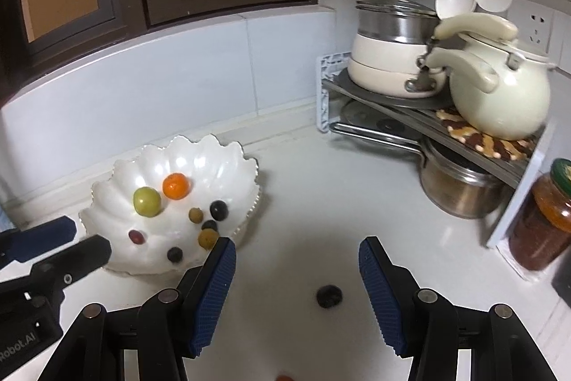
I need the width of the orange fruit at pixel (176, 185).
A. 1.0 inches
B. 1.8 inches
B
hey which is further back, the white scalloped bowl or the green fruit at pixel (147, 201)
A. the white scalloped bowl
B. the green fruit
A
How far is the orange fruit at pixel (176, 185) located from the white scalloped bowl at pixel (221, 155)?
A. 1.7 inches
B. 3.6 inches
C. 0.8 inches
B
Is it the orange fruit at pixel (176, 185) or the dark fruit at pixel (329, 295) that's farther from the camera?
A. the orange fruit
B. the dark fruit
A
